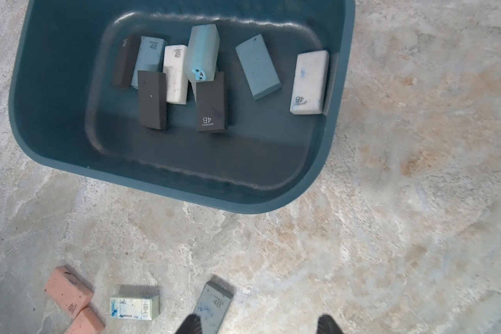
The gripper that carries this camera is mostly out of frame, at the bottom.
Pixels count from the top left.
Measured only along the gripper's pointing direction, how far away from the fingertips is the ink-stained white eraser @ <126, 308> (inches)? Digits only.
3.7
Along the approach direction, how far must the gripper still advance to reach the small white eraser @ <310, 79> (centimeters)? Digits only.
15.4
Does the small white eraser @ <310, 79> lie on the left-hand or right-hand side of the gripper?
right
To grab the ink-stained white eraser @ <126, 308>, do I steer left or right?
left
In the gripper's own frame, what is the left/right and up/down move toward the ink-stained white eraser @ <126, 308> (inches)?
left by 4.7 / down by 4.2
